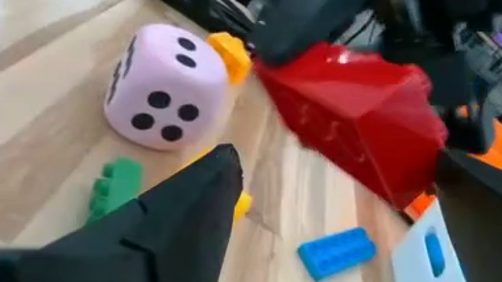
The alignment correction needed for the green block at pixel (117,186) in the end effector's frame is 12.6 centimeters left and 9.7 centimeters down.
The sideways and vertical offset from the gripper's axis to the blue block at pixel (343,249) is 3.1 centimeters right and 22.2 centimeters down.
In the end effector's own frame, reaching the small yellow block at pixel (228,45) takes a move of 9.8 centimeters left, 7.8 centimeters down and 42.2 centimeters forward.
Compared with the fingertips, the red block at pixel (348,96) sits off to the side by 0.2 centimeters right.
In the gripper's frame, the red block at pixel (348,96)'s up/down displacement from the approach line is 1.6 centimeters up.
